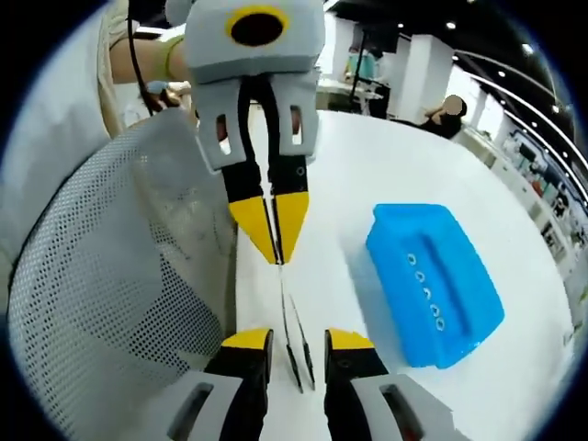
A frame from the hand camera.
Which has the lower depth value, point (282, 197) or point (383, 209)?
Point (282, 197) is closer.

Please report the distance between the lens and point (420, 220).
It's about 207 millimeters away.

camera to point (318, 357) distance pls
About 138 millimeters.

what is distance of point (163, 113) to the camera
Approximately 146 millimeters.

